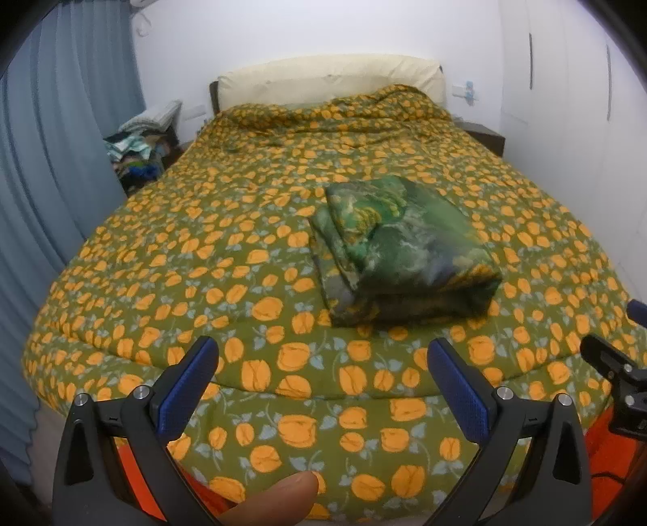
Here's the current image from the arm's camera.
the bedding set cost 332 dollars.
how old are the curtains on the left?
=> i can't tell how old the curtains are from a photo.
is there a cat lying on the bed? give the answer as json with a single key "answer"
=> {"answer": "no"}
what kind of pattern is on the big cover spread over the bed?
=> it has a floral print of yellow-orange blooms on a green background.
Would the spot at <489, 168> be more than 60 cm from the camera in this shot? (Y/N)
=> Y
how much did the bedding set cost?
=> the bedding set cost 332 dollars.
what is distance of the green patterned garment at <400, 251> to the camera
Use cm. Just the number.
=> 29.0
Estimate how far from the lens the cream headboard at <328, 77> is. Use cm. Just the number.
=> 129.7
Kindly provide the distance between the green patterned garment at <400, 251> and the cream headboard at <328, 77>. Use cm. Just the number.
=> 160.3
